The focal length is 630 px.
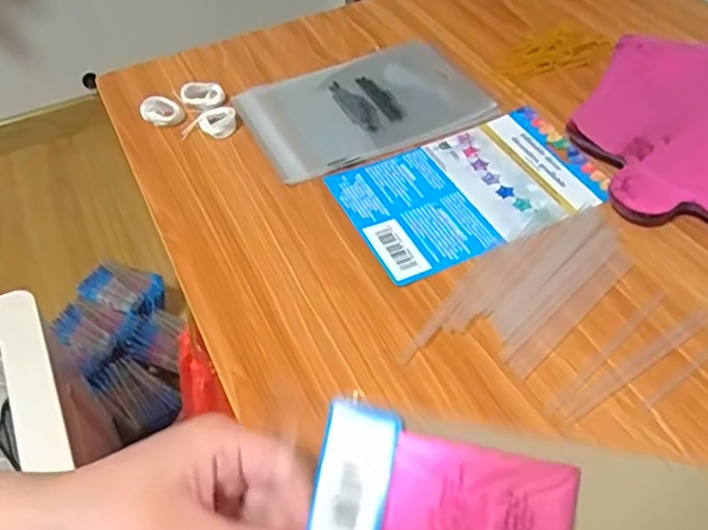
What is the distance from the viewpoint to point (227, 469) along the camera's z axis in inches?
10.78

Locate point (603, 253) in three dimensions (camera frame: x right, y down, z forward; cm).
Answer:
(15.8, -0.8, 40.1)

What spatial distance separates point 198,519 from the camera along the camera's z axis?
0.258m

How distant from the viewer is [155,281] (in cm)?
125.1

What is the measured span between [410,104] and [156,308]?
83.7 centimetres

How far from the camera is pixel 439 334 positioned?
0.369 meters

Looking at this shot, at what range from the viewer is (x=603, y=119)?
0.475m

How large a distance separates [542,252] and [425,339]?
9.9cm

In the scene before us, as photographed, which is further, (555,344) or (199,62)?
(199,62)

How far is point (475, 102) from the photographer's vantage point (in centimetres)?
51.5

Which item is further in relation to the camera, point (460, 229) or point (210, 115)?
point (210, 115)

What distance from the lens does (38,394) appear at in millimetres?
886

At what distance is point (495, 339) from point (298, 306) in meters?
0.118

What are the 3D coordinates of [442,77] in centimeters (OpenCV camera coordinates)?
(7.5, -16.0, 53.9)

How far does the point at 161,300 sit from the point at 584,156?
0.942 meters

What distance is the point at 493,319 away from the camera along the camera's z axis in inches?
14.52

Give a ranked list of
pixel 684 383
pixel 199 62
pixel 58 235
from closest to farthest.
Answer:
1. pixel 684 383
2. pixel 199 62
3. pixel 58 235

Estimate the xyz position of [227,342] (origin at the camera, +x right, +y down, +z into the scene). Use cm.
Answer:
(-7.5, 4.5, 37.2)

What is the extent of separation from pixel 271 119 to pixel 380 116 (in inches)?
3.55

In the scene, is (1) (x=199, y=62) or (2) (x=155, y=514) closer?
(2) (x=155, y=514)

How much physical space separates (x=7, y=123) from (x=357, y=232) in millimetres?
1634

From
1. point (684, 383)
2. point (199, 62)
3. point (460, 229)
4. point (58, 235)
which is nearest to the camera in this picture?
point (684, 383)

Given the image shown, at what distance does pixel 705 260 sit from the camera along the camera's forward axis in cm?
40.5
